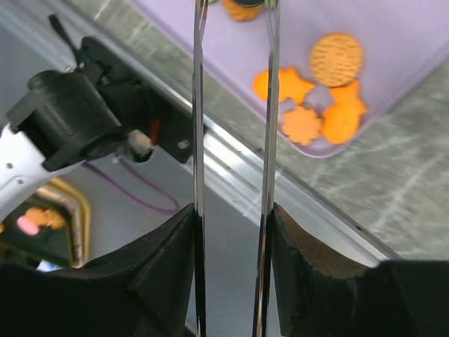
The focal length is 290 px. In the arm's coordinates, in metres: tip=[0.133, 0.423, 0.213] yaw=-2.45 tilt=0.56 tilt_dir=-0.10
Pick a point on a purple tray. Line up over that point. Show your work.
Purple tray: at (408, 34)
Spot straight below the gripper: (313, 113)
Error right in the image ~ 0.071 m
Error up in the image ~ 0.073 m
Image right, in the arm's axes = (cos(yaw), sin(yaw)) = (cos(-2.45), sin(-2.45)) = (-0.770, -0.638)
Image up, in the arm's axes = (-sin(yaw), cos(yaw)) = (0.638, -0.770)
Move = error right * image right + error up * image up = 0.071 * (-0.770, -0.638) + 0.073 * (0.638, -0.770) = (-0.008, -0.102) m
Goal = tip + move = (0.133, 0.423) + (-0.008, -0.102) = (0.125, 0.321) m
Distance to move = sqrt((-0.008)**2 + (-0.102)**2) = 0.102 m
Lined up already (within 0.02 m)? 0.102 >= 0.02, so no
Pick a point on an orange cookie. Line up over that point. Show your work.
Orange cookie: at (302, 122)
Spot straight below the gripper: (313, 113)
Error right in the image ~ -0.011 m
Error up in the image ~ -0.012 m
Image right, in the arm's axes = (cos(yaw), sin(yaw)) = (cos(-2.45), sin(-2.45)) = (-0.770, -0.638)
Image up, in the arm's axes = (-sin(yaw), cos(yaw)) = (0.638, -0.770)
Move = error right * image right + error up * image up = -0.011 * (-0.770, -0.638) + (-0.012) * (0.638, -0.770) = (0.001, 0.016) m
Goal = tip + move = (0.133, 0.423) + (0.001, 0.016) = (0.134, 0.439) m
Distance to move = sqrt(0.001**2 + 0.016**2) = 0.016 m
Lined up already (within 0.02 m)? 0.016 < 0.02, so yes
